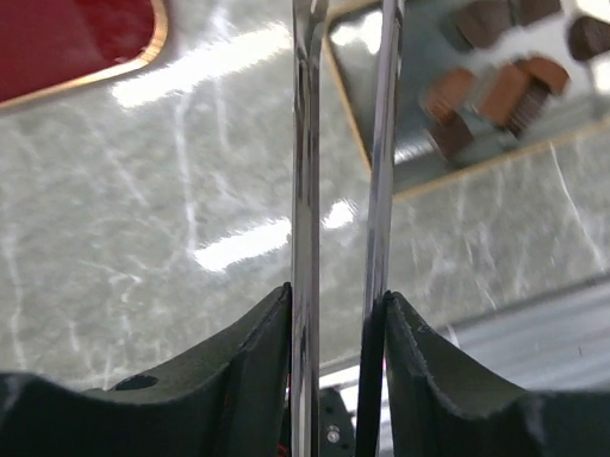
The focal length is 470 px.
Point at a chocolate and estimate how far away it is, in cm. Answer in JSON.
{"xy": [591, 37], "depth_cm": 30.0}
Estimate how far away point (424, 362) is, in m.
0.087
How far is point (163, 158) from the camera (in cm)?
32.5
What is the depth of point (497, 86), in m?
0.299
